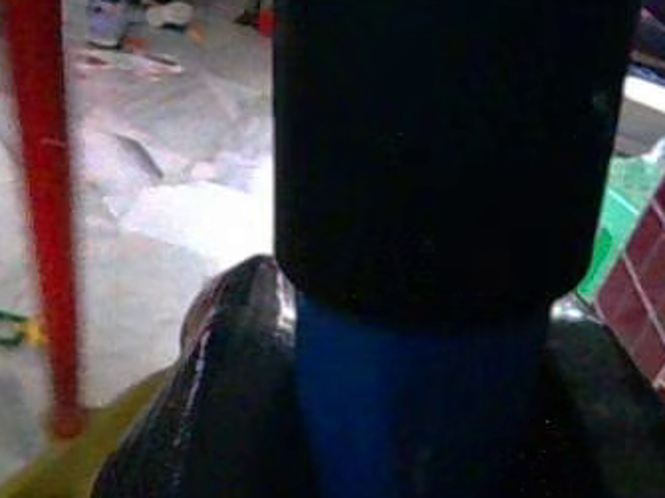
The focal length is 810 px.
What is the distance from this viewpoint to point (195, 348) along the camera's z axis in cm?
7.1

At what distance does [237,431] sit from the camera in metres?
0.061

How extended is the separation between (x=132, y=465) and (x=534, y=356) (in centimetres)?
3.2

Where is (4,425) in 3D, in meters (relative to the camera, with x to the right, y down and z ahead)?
(-0.443, 0.238, 1.085)

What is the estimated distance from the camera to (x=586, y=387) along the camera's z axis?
0.068 metres

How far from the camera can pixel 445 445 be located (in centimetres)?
6.3

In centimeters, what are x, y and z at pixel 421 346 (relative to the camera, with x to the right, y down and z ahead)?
(0.6, 0.7, 5.8)

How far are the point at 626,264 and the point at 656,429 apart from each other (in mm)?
617

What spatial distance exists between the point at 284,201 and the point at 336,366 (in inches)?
0.51

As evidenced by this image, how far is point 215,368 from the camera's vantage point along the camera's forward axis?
67 millimetres

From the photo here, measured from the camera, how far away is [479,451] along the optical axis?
2.53 inches

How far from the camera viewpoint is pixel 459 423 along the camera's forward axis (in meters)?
0.062

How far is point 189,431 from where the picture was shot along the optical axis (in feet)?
0.199

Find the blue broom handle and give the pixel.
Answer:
(398, 439)
